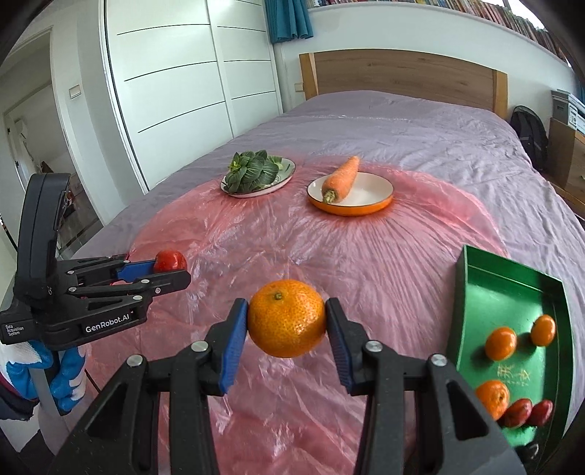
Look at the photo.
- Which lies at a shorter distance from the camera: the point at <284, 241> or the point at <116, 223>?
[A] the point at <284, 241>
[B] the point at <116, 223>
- A
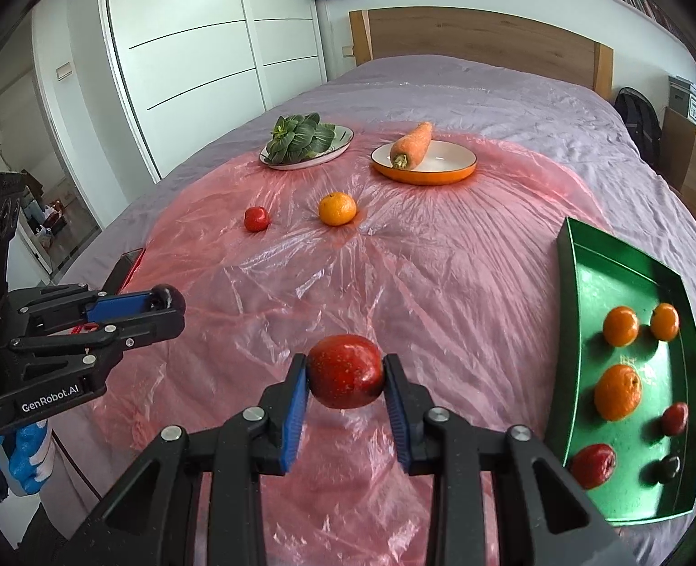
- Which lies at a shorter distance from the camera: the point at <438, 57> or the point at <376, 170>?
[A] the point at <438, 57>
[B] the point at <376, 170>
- B
